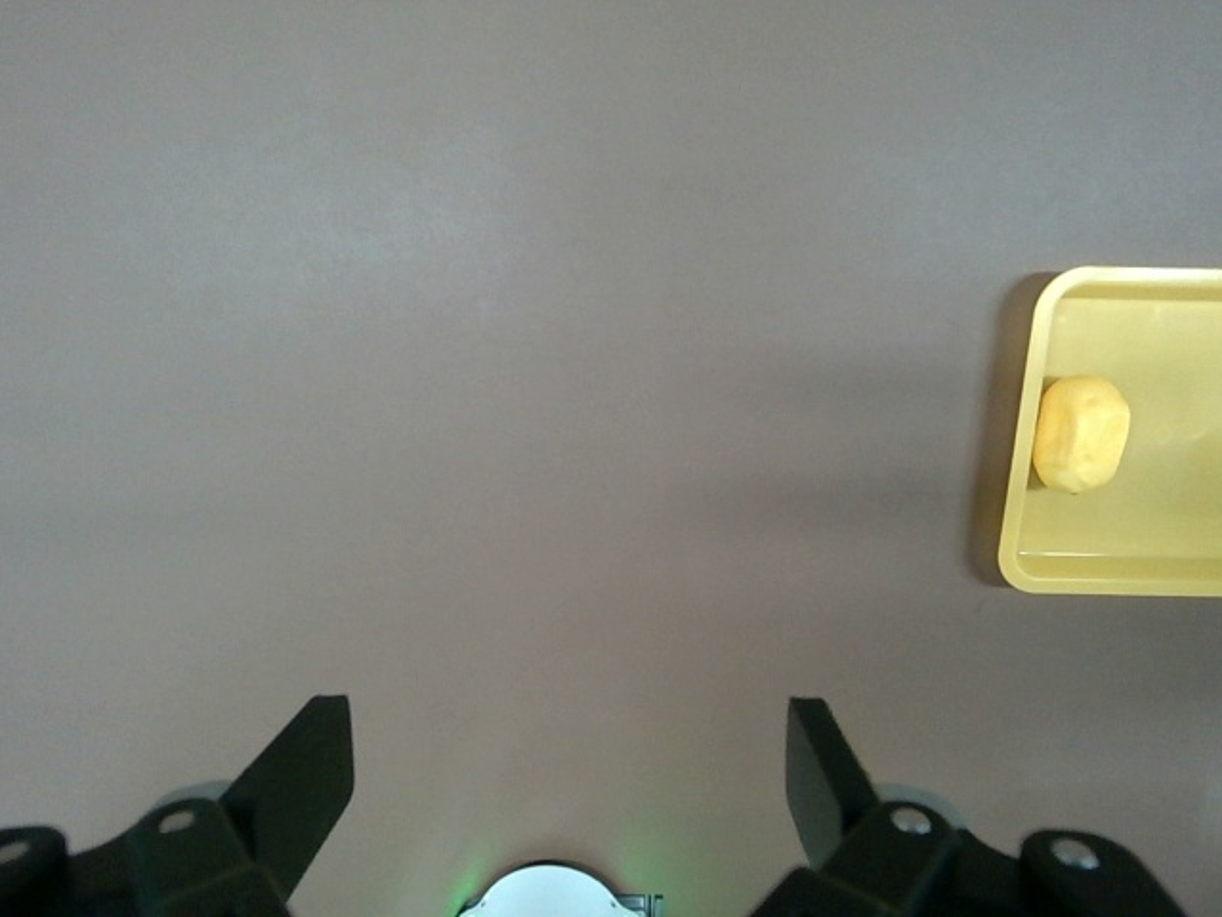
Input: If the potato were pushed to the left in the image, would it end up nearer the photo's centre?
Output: Yes
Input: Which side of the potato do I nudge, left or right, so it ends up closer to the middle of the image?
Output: Right
